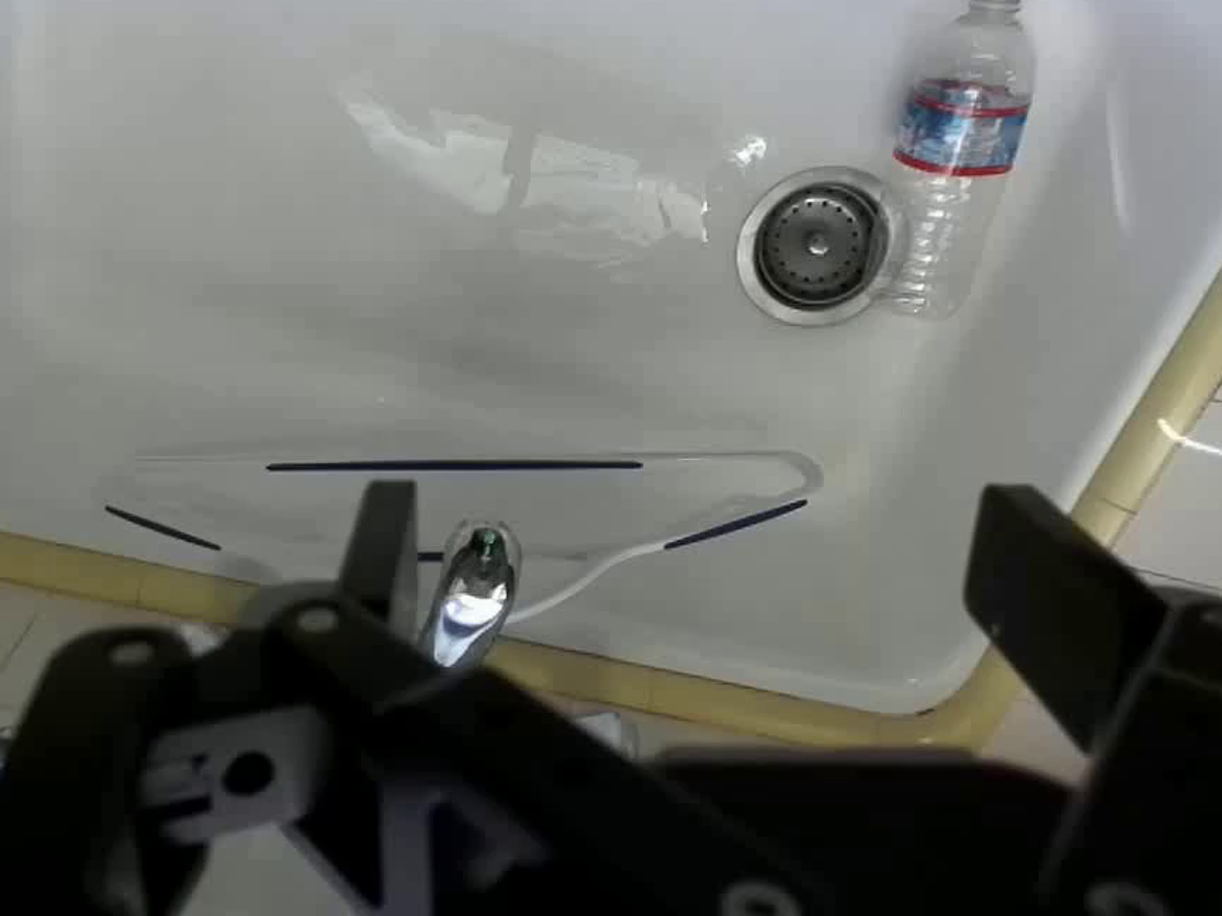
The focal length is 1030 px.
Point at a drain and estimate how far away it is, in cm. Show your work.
Position in the image: (814, 240)
Opposite edges: (794, 322), (834, 168)
Size in the image = √((834 - 794)² + (322 - 168)²) = 159 px
True size ≈ 10.8 cm
Distance = focal length · true size / size in the image = 1030 · 10.8 / 159 = 70.0 cm
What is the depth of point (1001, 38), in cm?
60.4
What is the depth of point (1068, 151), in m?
0.617
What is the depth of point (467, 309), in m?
0.731
